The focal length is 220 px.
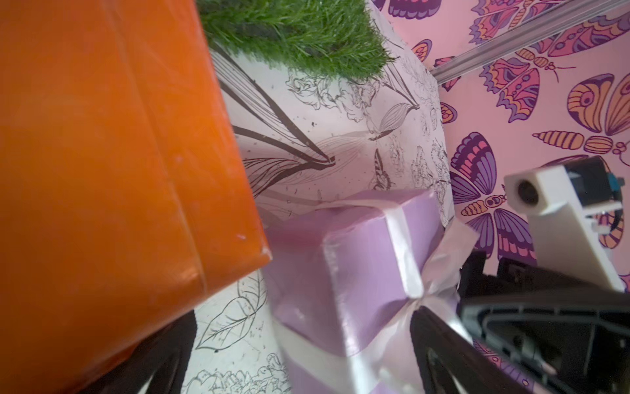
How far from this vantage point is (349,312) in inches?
4.34

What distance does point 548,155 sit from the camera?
0.465 meters

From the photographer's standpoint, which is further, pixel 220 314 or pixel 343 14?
pixel 343 14

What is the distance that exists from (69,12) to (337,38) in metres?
0.216

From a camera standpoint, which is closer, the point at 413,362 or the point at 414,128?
the point at 413,362

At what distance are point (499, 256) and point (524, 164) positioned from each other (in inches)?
7.95

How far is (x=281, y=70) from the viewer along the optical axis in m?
0.206

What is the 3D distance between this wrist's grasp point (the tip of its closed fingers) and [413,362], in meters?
0.075

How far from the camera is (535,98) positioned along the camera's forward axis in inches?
19.07

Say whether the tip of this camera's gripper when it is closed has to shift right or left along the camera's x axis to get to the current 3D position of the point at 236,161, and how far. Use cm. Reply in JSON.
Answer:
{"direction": "left", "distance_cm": 2.4}

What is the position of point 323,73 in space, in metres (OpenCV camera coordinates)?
(0.022, -0.128, 0.251)

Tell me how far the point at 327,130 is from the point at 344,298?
0.573 ft

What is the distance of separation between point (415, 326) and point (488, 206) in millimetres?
595

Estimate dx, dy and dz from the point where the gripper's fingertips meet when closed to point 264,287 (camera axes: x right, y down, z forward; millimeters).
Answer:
(-30, 16, 70)

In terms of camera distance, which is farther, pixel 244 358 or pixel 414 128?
pixel 414 128

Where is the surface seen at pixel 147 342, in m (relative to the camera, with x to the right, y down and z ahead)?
(-0.050, 0.045, 0.071)

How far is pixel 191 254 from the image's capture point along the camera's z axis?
65 millimetres

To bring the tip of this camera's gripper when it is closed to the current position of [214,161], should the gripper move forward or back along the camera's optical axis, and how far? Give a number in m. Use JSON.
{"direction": "back", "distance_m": 0.022}

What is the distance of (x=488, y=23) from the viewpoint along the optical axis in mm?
480

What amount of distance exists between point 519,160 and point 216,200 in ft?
2.206

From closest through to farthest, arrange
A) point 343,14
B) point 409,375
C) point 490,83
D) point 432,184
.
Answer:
point 409,375 → point 343,14 → point 432,184 → point 490,83

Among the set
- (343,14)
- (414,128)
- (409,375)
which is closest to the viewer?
(409,375)

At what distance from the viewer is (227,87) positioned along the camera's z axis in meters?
0.165

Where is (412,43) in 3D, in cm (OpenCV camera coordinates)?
(25.1, -32.4, 50.9)

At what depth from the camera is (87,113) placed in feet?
0.175

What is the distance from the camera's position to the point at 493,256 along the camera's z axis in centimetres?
51.8
